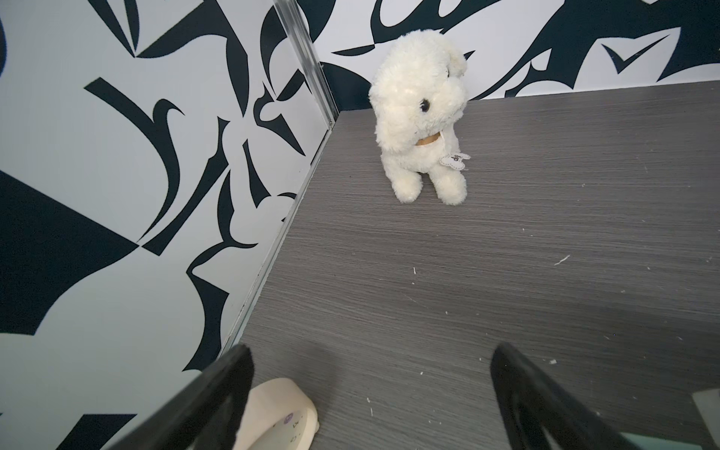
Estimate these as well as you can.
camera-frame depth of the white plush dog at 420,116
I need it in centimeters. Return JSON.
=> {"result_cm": 29.2}
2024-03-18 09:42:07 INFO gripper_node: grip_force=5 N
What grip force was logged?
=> 5 N
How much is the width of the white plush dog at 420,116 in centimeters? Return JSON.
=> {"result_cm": 10.5}
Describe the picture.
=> A fluffy white stuffed animal sits on a dark grey surface in a corner between patterned panels, with dark gripper fingers and a pale rounded object at the bottom edge.
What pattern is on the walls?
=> Black and white abstract shapes
